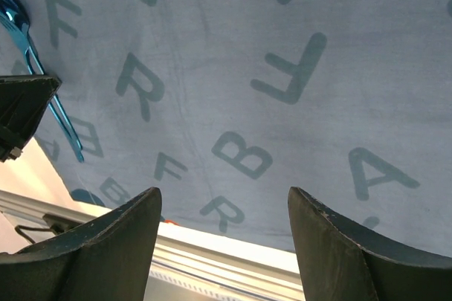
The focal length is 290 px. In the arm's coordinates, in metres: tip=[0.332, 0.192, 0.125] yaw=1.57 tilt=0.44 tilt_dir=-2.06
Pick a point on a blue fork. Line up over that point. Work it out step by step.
Blue fork: pixel (9, 13)
Going straight down, the gripper lands at: (277, 100)
Error right in the picture ≈ -0.262 m
Error up in the picture ≈ 0.038 m
Picture right, in the arm's axes = (cos(yaw), sin(yaw)) = (cos(1.57), sin(1.57)) = (0.001, 1.000)
Picture up, in the arm's axes = (-sin(yaw), cos(yaw)) = (-1.000, 0.001)
Move = error right × picture right + error up × picture up = -0.262 × (0.001, 1.000) + 0.038 × (-1.000, 0.001) = (-0.038, -0.262) m
Target = tip + move = (0.332, 0.192) + (-0.038, -0.262) = (0.294, -0.070) m
Length of the move = √((-0.038)² + (-0.262)²) = 0.265 m
Lined up to begin with (within 0.02 m)? 0.265 ≥ 0.02, so no
